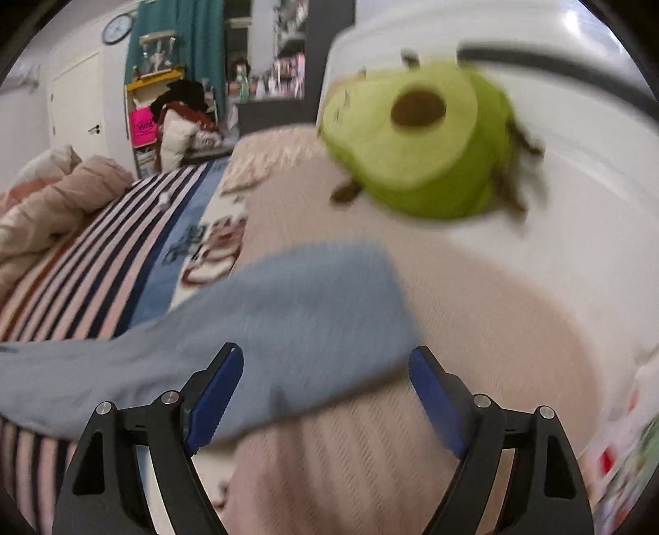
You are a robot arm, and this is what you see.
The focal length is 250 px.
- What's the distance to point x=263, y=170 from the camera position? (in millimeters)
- Roughly 619 mm.
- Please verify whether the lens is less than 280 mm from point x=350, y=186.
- No.
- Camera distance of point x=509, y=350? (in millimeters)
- Roughly 135 mm.
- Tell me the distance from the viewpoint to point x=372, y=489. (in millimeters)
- Roughly 98 mm.
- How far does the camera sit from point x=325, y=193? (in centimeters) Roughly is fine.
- Roughly 37 cm.
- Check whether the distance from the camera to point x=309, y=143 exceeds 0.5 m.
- Yes.
